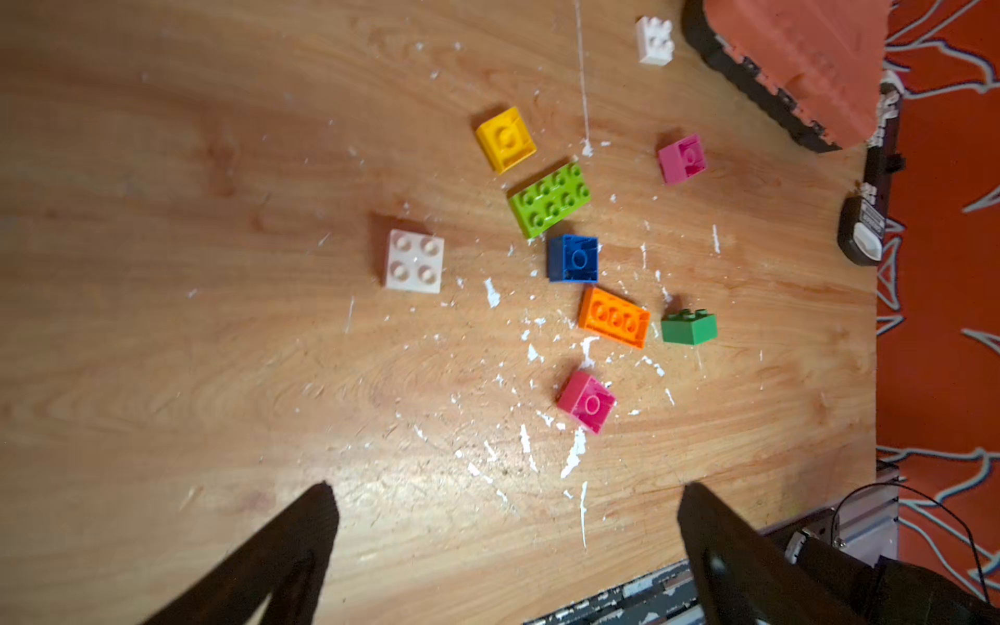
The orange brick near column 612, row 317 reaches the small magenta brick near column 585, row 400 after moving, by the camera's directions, 28mm left, 56mm down and 24mm back.
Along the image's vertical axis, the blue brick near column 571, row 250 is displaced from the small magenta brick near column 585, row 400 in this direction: up.
